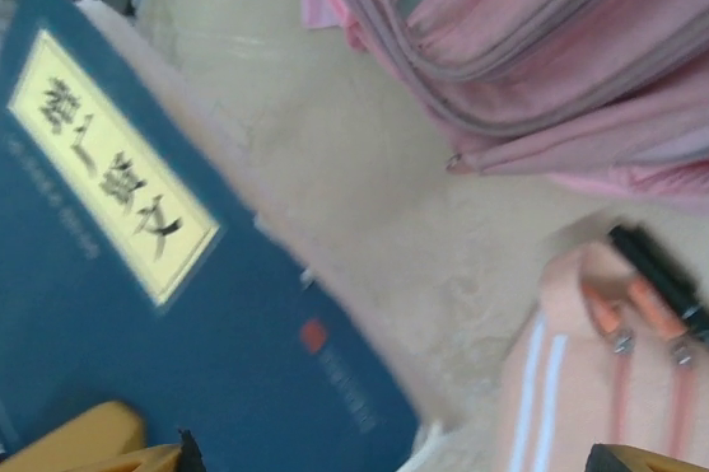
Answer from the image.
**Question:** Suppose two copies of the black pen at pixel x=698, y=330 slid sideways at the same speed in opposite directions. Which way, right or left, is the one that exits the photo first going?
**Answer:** right

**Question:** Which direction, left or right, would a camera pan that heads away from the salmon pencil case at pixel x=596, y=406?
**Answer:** left

